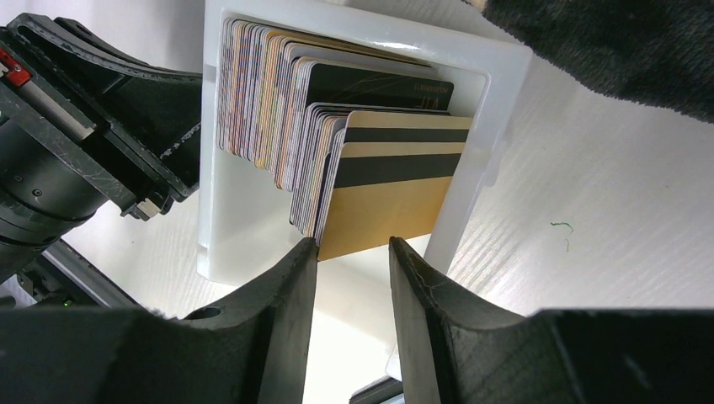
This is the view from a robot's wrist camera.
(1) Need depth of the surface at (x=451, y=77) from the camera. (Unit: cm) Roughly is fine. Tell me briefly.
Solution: The surface at (x=451, y=77) has a depth from the camera of 17 centimeters.
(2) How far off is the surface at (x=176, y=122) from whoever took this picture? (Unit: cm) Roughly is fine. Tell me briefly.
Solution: Looking through the camera, the surface at (x=176, y=122) is about 19 centimeters away.
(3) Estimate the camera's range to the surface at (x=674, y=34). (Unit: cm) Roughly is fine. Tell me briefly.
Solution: The surface at (x=674, y=34) is at a depth of 10 centimeters.
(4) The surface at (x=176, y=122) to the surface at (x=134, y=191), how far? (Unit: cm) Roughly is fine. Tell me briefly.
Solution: Measured in 3D, the distance from the surface at (x=176, y=122) to the surface at (x=134, y=191) is 4 centimeters.
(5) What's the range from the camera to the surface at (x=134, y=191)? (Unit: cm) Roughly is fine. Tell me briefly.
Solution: In this image, the depth of the surface at (x=134, y=191) is roughly 18 centimeters.
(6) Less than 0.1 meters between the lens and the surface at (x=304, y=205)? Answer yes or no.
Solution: no
